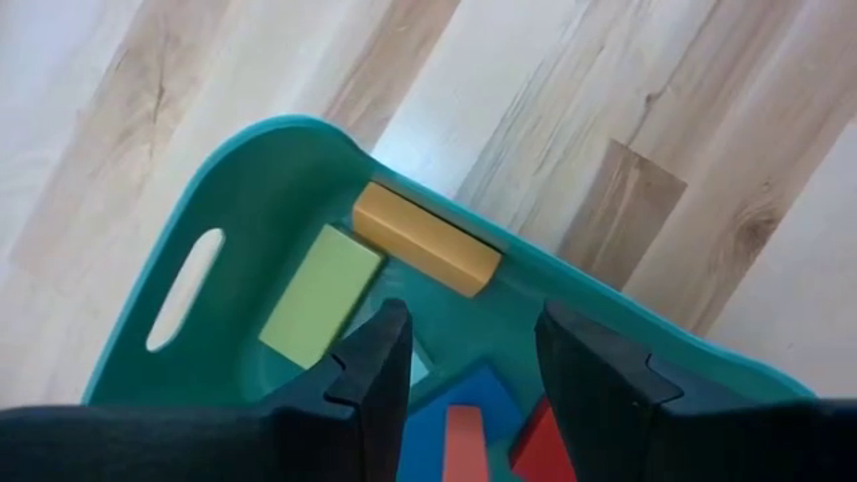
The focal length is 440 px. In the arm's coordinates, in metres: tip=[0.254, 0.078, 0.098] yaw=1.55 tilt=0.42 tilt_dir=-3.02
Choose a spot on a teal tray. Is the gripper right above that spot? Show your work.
Teal tray: pixel (277, 182)
Spot straight below the gripper: (468, 300)
Offset right in the picture ≈ -0.069 m
Offset up in the picture ≈ 0.046 m
Picture right, in the arm's axes = (cos(yaw), sin(yaw)) = (cos(1.55), sin(1.55)) = (0.021, 1.000)
Picture up, in the arm's axes = (-sin(yaw), cos(yaw)) = (-1.000, 0.021)
Move = offset right × picture right + offset up × picture up = -0.069 × (0.021, 1.000) + 0.046 × (-1.000, 0.021) = (-0.047, -0.068) m
New position = tip + move = (0.254, 0.078) + (-0.047, -0.068) = (0.207, 0.010) m
Distance to move = √((-0.047)² + (-0.068)²) = 0.083 m
Lined up (within 0.02 m)? 0.083 ≥ 0.02, so no
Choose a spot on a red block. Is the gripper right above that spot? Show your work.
Red block: pixel (540, 462)
Spot straight below the gripper: (468, 300)
Offset right in the picture ≈ 0.030 m
Offset up in the picture ≈ -0.070 m
Picture right, in the arm's axes = (cos(yaw), sin(yaw)) = (cos(1.55), sin(1.55)) = (0.021, 1.000)
Picture up, in the arm's axes = (-sin(yaw), cos(yaw)) = (-1.000, 0.021)
Move = offset right × picture right + offset up × picture up = 0.030 × (0.021, 1.000) + (-0.070) × (-1.000, 0.021) = (0.071, 0.029) m
New position = tip + move = (0.254, 0.078) + (0.071, 0.029) = (0.325, 0.107) m
Distance to move = √(0.071² + 0.029²) = 0.077 m
Lined up (within 0.02 m)? 0.077 ≥ 0.02, so no
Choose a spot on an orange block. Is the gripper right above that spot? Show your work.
Orange block: pixel (465, 455)
Spot straight below the gripper: (468, 300)
Offset right in the picture ≈ -0.003 m
Offset up in the picture ≈ -0.058 m
Picture right, in the arm's axes = (cos(yaw), sin(yaw)) = (cos(1.55), sin(1.55)) = (0.021, 1.000)
Picture up, in the arm's axes = (-sin(yaw), cos(yaw)) = (-1.000, 0.021)
Move = offset right × picture right + offset up × picture up = -0.003 × (0.021, 1.000) + (-0.058) × (-1.000, 0.021) = (0.058, -0.004) m
New position = tip + move = (0.254, 0.078) + (0.058, -0.004) = (0.312, 0.074) m
Distance to move = √(0.058² + (-0.004)²) = 0.058 m
Lined up (within 0.02 m)? 0.058 ≥ 0.02, so no
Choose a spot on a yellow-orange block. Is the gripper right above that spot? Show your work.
Yellow-orange block: pixel (394, 222)
Spot straight below the gripper: (468, 300)
Offset right in the picture ≈ -0.030 m
Offset up in the picture ≈ 0.032 m
Picture right, in the arm's axes = (cos(yaw), sin(yaw)) = (cos(1.55), sin(1.55)) = (0.021, 1.000)
Picture up, in the arm's axes = (-sin(yaw), cos(yaw)) = (-1.000, 0.021)
Move = offset right × picture right + offset up × picture up = -0.030 × (0.021, 1.000) + 0.032 × (-1.000, 0.021) = (-0.033, -0.029) m
New position = tip + move = (0.254, 0.078) + (-0.033, -0.029) = (0.221, 0.049) m
Distance to move = √((-0.033)² + (-0.029)²) = 0.044 m
Lined up (within 0.02 m)? 0.044 ≥ 0.02, so no
